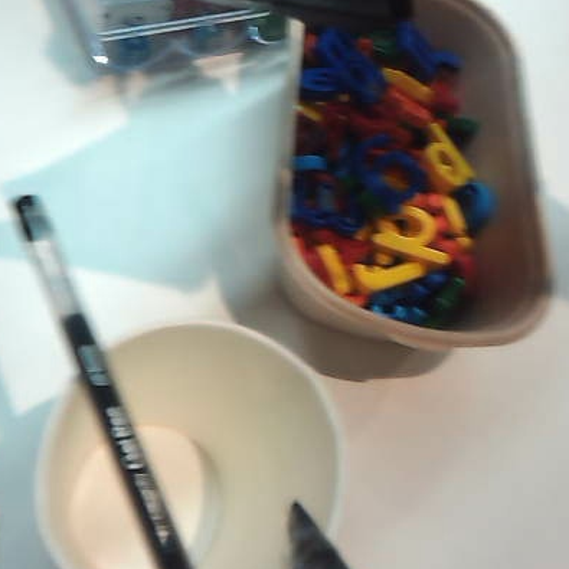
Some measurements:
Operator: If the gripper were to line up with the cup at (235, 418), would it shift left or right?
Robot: right
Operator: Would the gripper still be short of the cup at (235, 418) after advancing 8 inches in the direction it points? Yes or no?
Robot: no
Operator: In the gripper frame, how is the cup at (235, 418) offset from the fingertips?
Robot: 0.8 inches to the right; 2.8 inches down; 3.9 inches forward
